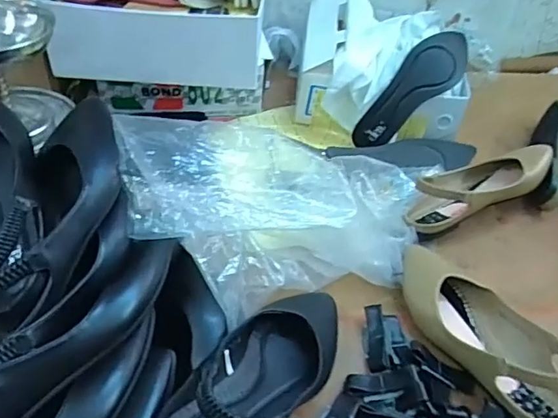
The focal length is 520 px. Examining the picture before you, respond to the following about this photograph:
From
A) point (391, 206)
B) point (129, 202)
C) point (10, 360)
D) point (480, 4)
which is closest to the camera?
point (10, 360)

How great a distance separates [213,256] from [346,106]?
38.9cm

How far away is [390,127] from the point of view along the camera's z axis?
744mm

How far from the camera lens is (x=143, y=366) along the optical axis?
1.303ft

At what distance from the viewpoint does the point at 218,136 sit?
1.570 feet

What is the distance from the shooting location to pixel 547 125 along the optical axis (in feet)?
2.588

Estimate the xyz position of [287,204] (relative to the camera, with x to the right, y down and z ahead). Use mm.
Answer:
(7, -4, 462)

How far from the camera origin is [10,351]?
347mm

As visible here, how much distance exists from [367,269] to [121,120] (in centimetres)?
29.6

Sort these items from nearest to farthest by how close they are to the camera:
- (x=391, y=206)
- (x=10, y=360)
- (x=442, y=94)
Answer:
(x=10, y=360) → (x=391, y=206) → (x=442, y=94)

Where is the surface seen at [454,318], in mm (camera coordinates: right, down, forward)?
(186, 116, 538)

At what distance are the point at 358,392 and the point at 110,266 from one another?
0.243 meters

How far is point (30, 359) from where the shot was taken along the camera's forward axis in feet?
1.151

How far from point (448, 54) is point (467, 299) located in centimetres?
37.3

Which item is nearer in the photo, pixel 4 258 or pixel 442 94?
pixel 4 258

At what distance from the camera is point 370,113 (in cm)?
74.4

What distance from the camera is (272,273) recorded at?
1.579ft

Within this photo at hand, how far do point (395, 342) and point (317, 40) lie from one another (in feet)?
1.562

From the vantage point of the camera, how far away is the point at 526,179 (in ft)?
2.133

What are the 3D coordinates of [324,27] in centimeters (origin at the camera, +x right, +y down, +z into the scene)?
(7.1, -28.3, 79.8)

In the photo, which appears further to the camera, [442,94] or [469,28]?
[469,28]

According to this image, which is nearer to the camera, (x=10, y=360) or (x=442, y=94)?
(x=10, y=360)

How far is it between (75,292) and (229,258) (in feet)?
0.419
